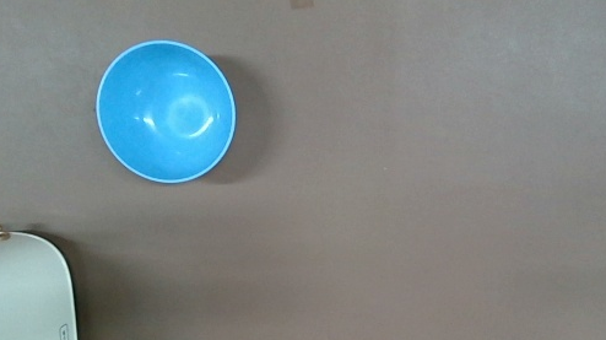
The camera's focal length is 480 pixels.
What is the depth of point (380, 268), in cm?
54.6
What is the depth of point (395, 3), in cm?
48.9
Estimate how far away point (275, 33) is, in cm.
49.6
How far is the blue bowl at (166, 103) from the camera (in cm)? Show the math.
Actual size ≈ 13.7 cm
Opposite edges: (165, 41), (165, 182)
Size in pixels = 182 - 41 = 141 px
Distance = focal length × actual size / size in pixels = 480 × 13.7 / 141 = 46.6 cm
